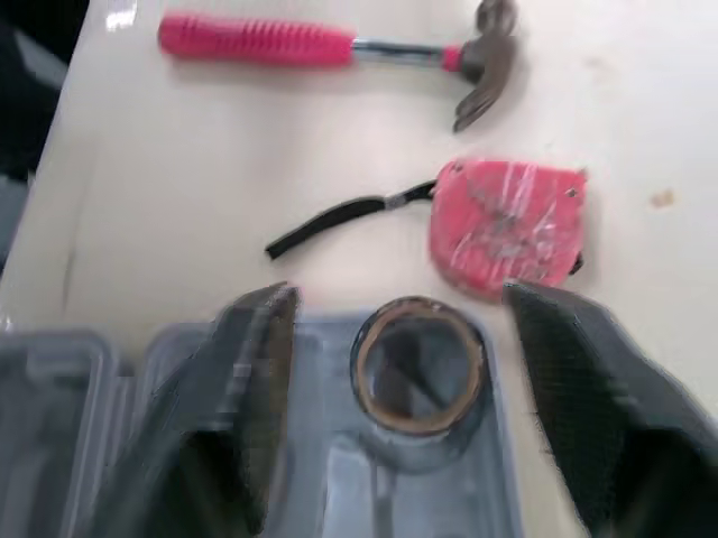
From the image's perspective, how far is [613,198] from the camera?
180 millimetres

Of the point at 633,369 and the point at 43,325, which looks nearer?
the point at 633,369

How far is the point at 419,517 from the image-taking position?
5.13 inches

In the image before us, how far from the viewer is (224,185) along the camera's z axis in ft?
0.66

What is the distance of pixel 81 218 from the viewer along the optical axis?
20.0cm

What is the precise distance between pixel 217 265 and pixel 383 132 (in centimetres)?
9.6

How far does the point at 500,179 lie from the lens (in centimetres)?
17.6

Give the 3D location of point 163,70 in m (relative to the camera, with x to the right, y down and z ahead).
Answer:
(-0.105, -0.106, 0.233)

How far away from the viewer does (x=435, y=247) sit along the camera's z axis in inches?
6.70

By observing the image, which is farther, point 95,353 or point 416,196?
point 416,196

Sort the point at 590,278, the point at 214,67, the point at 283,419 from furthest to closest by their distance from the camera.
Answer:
the point at 214,67 > the point at 590,278 > the point at 283,419

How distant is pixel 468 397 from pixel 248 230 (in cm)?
11.3

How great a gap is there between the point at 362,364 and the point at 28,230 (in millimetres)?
170

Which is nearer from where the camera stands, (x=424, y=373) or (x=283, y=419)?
(x=283, y=419)

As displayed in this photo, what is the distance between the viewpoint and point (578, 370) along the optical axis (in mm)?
68

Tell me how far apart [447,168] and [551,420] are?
0.407ft

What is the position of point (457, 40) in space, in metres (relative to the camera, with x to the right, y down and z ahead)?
(0.050, -0.116, 0.221)

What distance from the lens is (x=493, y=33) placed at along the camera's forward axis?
197 mm

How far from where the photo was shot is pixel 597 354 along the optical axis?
0.212ft

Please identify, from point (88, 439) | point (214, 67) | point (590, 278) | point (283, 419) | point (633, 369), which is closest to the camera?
point (633, 369)

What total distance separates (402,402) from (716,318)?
0.393 feet

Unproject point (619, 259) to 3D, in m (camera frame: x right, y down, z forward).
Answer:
(0.102, -0.003, 0.169)

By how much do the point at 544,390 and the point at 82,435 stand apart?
136mm
